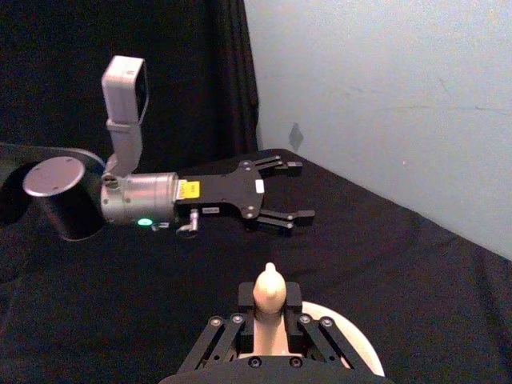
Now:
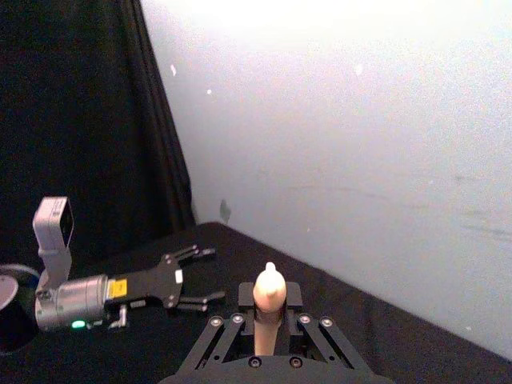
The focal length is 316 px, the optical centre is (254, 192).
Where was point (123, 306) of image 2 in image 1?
[194, 210]
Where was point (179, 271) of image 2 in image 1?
[260, 181]
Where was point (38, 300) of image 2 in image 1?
[104, 187]
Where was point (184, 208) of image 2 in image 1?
[248, 131]
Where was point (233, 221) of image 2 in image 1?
[304, 148]
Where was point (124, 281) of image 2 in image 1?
[196, 183]
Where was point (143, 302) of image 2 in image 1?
[217, 209]
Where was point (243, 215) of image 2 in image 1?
[318, 142]
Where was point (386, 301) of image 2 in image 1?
[501, 256]
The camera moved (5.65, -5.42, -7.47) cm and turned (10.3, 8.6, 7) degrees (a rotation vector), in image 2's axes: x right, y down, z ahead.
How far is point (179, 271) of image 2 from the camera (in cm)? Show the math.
In image 1: (260, 181)
Lens distortion: small
Without the rotation = (260, 181) rotated by (-10.3, -8.6, -7) degrees = (214, 241)
Shift in x = 214 - 179 = 35 px
Pixels from centre = 214 - 254 = -40 px
Depth = (focal length × move right - pixels from centre × move ahead) / shift = (316 × 5.65 - (-40) × (-7.47)) / 35 = (1785.4 - 298.8) / 35 = 1486.6 / 35 = 42.5 cm
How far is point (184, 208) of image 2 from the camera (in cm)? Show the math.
In image 1: (248, 131)
Lens distortion: small
Without the rotation = (248, 131) rotated by (-10.3, -8.6, -7) degrees = (197, 192)
Shift in y = 192 - 208 = -16 px
Pixels from centre = 192 - 192 = 0 px
Depth = (focal length × move down - pixels from centre × move ahead) / shift = (316 × (-5.42) - 0 × (-7.47)) / (-16) = (-1712.72 - 0) / (-16) = -1712.72 / (-16) = 107.0 cm
